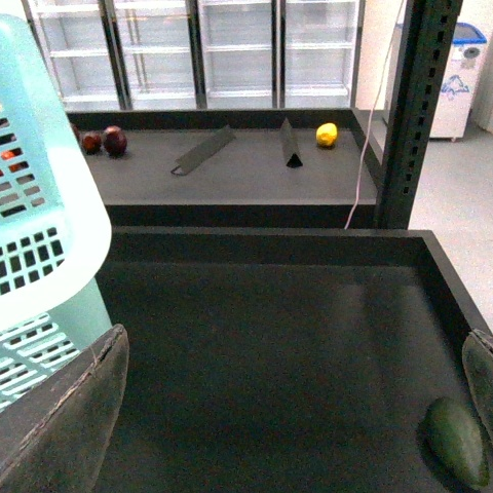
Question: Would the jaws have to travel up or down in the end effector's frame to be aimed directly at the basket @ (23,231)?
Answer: Down.

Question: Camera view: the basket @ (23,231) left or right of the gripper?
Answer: Left.

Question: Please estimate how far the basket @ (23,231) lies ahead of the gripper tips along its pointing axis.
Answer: 27.5 cm.

